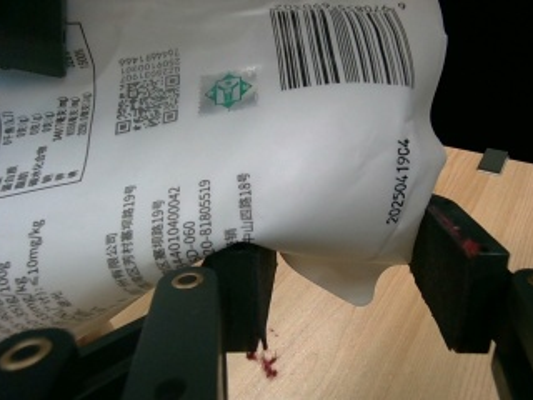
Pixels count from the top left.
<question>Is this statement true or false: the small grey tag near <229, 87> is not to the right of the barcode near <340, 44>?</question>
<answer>true</answer>
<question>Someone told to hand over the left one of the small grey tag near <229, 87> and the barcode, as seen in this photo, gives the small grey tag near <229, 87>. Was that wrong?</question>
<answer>no</answer>
